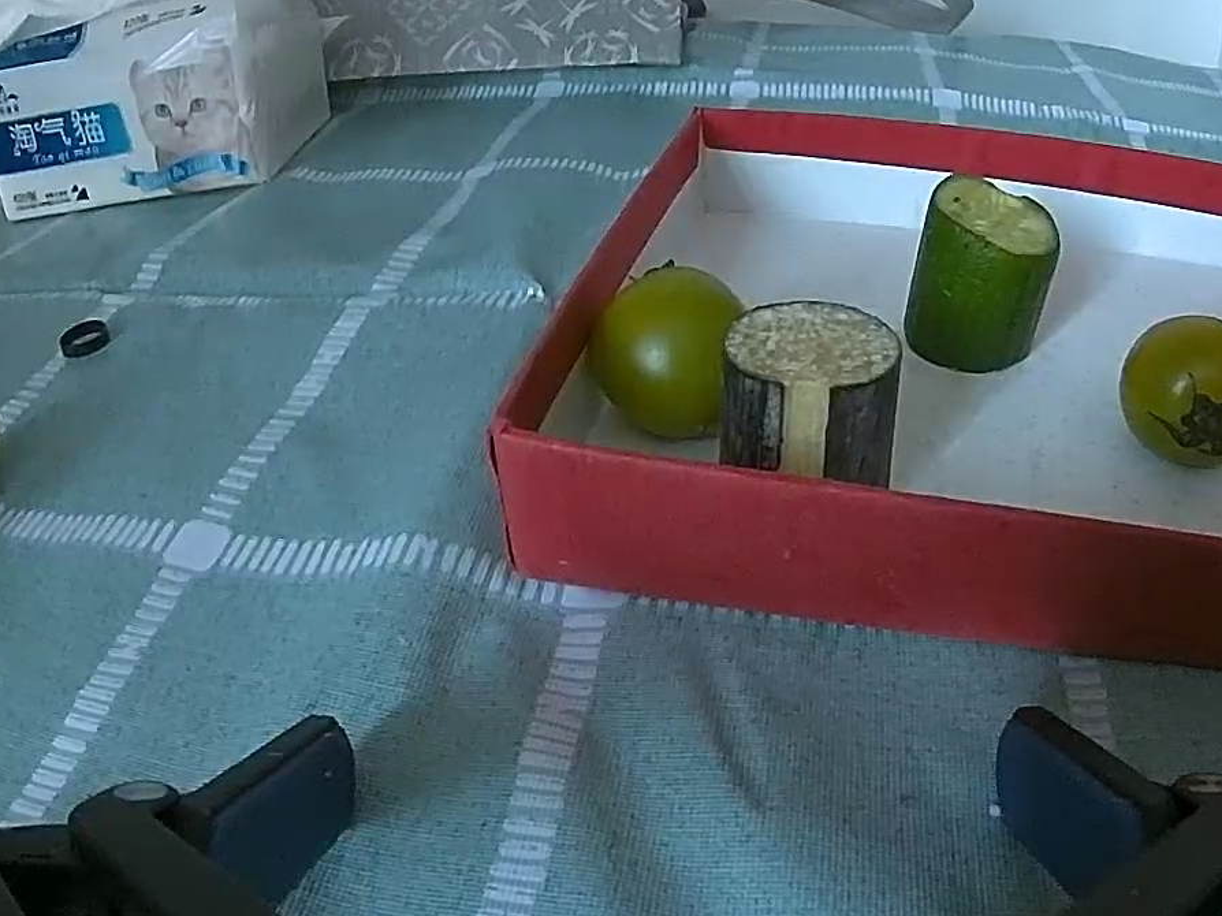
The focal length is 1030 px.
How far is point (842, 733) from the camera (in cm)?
16.3
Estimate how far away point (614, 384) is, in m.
0.212
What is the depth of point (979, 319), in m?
0.235
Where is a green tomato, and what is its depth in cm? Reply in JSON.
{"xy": [660, 334], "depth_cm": 20.6}
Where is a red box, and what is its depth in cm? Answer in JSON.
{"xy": [615, 518], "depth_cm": 17.6}
